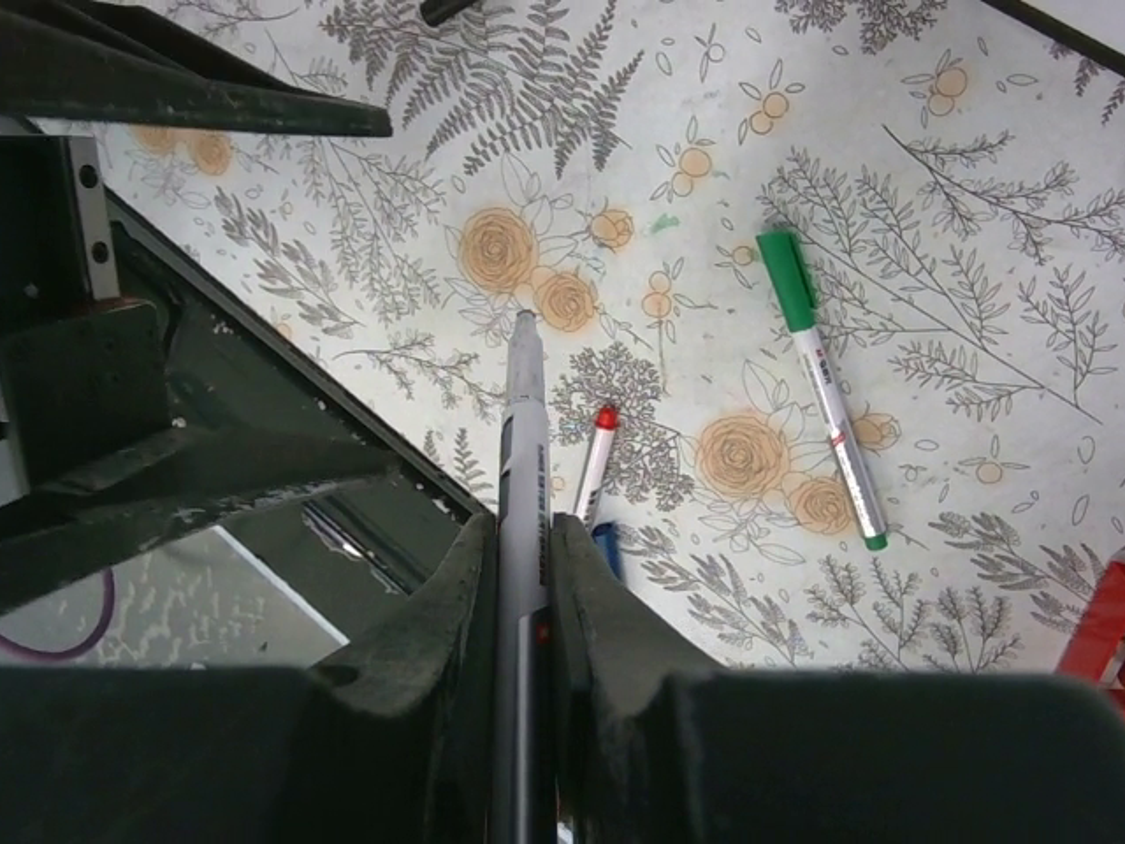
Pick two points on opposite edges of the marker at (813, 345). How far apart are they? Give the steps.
Real size ≈ 13.9 cm
Opposite edges: (773, 233), (886, 546)
Size in pixels = √((886 − 773)² + (546 − 233)²) = 333 px
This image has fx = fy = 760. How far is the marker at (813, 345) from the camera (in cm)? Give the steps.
Distance from the camera = focal length × real size / size in pixels = 760 × 13.9 / 333 = 31.7 cm
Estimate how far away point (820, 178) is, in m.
0.30
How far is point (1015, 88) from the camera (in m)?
0.27
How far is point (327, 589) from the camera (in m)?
0.46
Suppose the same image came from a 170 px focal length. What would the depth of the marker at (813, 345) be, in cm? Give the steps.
Distance from the camera = focal length × real size / size in pixels = 170 × 13.9 / 333 = 7.1 cm
